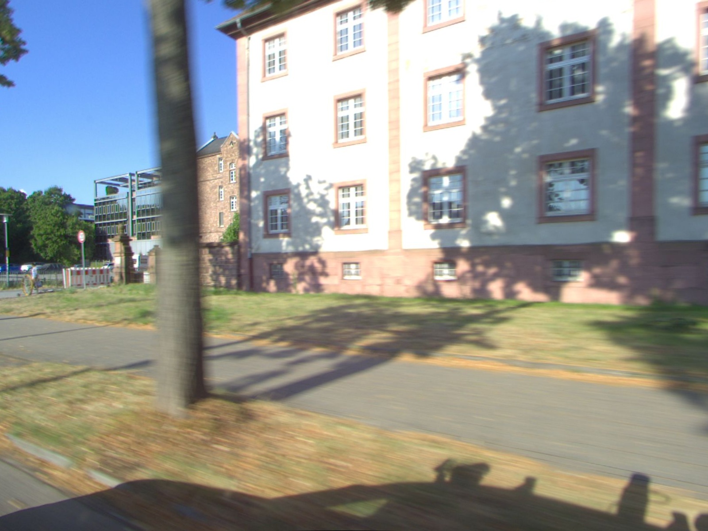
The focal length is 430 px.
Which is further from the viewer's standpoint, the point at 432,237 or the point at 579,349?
the point at 432,237

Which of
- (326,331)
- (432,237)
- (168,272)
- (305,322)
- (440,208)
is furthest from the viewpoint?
(440,208)

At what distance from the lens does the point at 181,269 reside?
3604 millimetres

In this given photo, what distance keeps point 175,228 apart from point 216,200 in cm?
6509

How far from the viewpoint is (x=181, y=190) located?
3.64 m

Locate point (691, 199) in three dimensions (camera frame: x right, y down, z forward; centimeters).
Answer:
(891, -166, 1180)

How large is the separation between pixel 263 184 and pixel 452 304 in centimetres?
1100

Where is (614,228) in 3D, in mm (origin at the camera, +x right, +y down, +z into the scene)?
(7438, -1004, 12682)

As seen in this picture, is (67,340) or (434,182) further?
(434,182)

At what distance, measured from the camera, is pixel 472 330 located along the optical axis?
25.8 ft

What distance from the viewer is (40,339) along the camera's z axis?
26.3ft

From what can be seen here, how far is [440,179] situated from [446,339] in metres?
12.1

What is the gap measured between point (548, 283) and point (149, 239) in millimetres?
72905

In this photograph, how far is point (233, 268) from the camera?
1993 cm

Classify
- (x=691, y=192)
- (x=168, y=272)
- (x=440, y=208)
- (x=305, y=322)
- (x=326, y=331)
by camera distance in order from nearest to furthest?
(x=168, y=272), (x=326, y=331), (x=305, y=322), (x=691, y=192), (x=440, y=208)

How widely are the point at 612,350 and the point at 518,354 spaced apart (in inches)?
53.5

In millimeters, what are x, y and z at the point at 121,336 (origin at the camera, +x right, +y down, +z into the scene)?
(-4471, 1322, 8192)

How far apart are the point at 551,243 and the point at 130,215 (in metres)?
79.0

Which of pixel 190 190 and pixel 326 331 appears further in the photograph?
pixel 326 331

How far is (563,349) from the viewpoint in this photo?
6202mm

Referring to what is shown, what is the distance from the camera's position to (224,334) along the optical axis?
8.20 metres

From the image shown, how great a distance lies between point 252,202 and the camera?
19624mm

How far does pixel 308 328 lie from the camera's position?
8.12m
